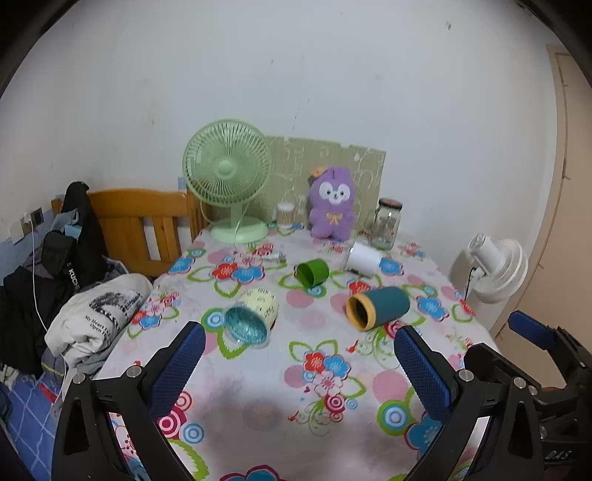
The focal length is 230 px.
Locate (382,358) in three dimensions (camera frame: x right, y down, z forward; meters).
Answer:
(0.130, 0.155, 0.310)

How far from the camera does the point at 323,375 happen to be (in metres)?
0.283

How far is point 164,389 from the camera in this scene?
0.214ft

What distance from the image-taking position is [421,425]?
20.3 centimetres

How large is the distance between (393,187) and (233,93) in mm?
602

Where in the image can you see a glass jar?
(387, 224)

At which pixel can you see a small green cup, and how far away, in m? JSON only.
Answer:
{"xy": [313, 272], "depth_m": 0.434}

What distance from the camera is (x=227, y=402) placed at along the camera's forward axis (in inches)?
9.18

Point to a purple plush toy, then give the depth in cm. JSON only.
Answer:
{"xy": [333, 202], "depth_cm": 62.9}

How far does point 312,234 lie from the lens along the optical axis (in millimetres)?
676

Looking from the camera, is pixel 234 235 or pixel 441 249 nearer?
pixel 234 235

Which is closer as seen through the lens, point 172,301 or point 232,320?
point 232,320

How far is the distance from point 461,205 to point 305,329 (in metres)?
0.790

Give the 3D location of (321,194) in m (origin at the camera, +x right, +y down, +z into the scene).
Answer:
(0.068, -0.183, 0.637)

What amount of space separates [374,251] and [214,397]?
427 mm

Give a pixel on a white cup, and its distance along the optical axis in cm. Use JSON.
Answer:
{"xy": [363, 259], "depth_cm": 48.3}

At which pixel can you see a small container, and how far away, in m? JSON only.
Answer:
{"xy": [285, 215], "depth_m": 0.700}

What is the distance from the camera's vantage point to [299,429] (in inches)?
8.35

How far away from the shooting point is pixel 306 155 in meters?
0.652

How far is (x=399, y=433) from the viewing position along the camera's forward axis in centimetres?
19.9

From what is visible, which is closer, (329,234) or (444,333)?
(444,333)

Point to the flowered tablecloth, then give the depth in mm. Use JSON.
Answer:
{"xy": [281, 374], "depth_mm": 281}

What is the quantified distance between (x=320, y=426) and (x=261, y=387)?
0.298ft
